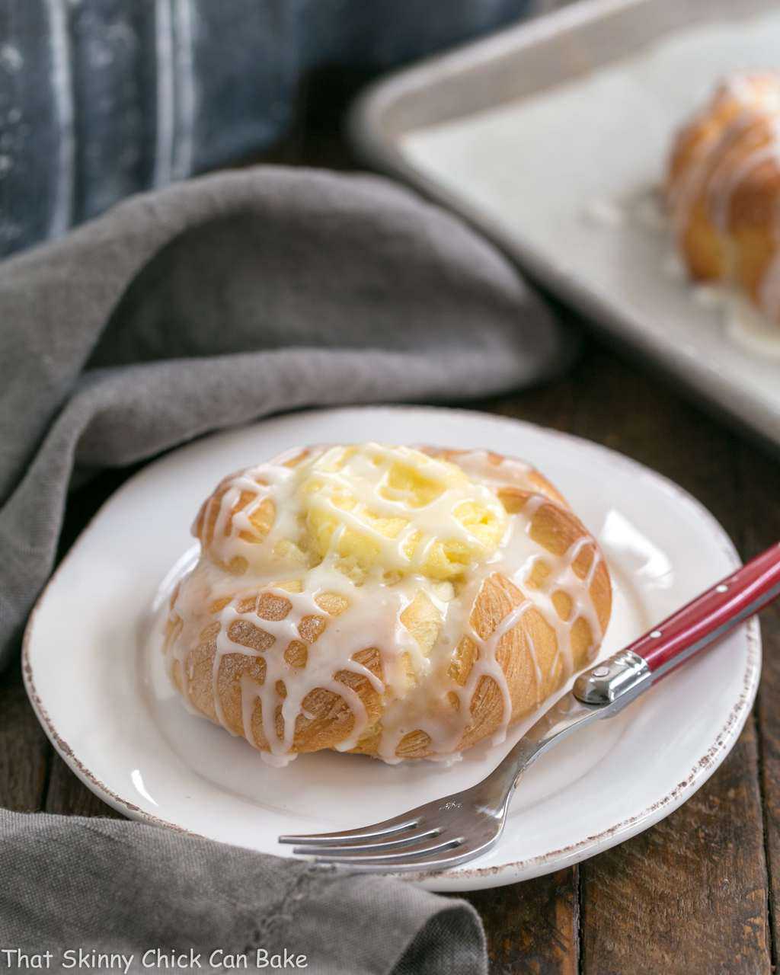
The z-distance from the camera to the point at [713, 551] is 17.0 in.
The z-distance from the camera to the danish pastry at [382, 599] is 14.7 in.
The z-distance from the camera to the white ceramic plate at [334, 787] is 14.7 in.
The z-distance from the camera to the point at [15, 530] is 16.9 in.
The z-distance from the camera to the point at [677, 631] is 15.4 in.
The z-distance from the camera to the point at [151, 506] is 17.6 in.
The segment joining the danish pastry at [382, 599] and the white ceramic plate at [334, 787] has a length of 1.7 in.
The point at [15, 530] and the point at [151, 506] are 1.4 in apart.
